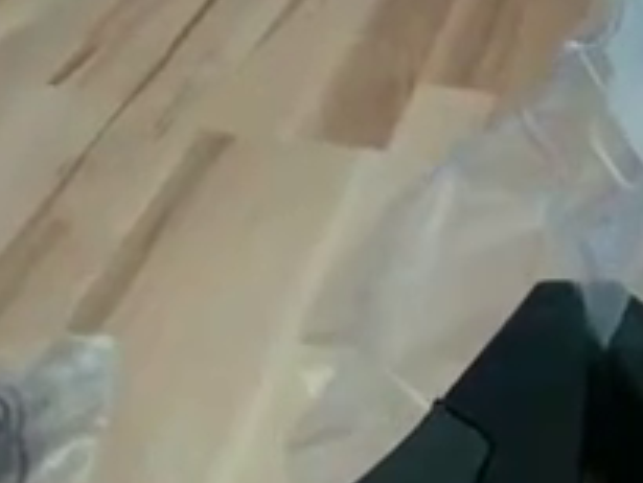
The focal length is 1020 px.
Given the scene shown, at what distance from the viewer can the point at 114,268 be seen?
42.2 centimetres

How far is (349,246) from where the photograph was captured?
41.7 centimetres

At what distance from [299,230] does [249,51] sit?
133 mm

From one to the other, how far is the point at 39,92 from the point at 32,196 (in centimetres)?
7.5

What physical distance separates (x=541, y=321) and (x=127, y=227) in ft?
1.182

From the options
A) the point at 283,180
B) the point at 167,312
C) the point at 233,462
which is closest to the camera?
the point at 233,462

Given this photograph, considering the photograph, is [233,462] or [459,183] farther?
[459,183]

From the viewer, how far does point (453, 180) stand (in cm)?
43.4

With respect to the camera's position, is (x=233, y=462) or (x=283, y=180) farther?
(x=283, y=180)

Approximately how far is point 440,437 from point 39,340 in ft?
1.139

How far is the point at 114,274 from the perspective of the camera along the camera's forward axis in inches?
16.51

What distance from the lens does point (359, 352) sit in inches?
14.86

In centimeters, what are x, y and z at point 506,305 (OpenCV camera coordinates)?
(7.1, 2.4, 38.4)

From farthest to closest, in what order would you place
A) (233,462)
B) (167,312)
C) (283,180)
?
(283,180)
(167,312)
(233,462)

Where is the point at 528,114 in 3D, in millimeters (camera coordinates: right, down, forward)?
(96, -59, 460)

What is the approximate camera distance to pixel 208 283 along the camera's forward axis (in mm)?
411

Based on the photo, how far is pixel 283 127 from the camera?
0.476 meters

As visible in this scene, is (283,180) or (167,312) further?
(283,180)

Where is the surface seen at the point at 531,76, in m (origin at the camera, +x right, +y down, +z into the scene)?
(0.103, -0.081, 0.487)

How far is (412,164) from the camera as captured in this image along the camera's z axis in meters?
0.449

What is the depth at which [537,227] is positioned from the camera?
0.409 meters

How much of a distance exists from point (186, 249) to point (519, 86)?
0.579ft

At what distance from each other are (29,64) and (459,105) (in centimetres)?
21.7
